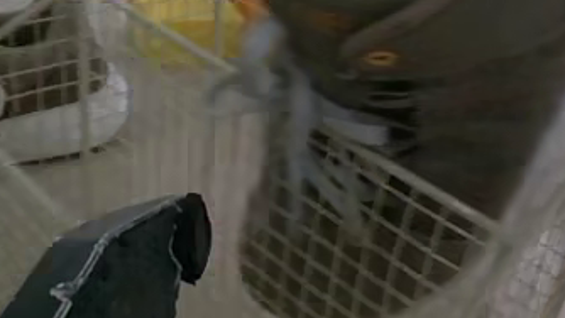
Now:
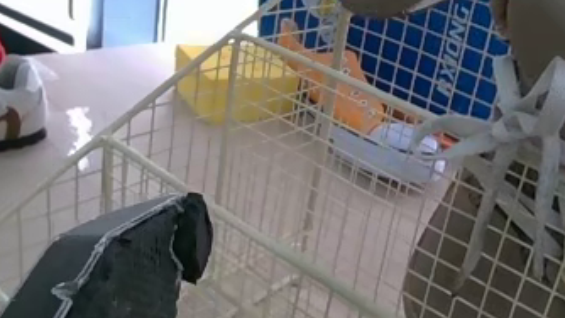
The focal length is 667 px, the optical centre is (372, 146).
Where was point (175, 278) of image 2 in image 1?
on the gripper
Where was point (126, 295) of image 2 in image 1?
on the gripper
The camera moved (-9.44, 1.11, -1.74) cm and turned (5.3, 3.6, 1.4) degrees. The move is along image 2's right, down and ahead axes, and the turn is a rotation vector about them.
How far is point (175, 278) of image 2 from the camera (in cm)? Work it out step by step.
Match in image 1: it moves with the camera, so can't triangulate
Estimated depth ≈ 9.7 cm
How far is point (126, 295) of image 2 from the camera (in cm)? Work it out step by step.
Match in image 1: it moves with the camera, so can't triangulate
Estimated depth ≈ 7.8 cm
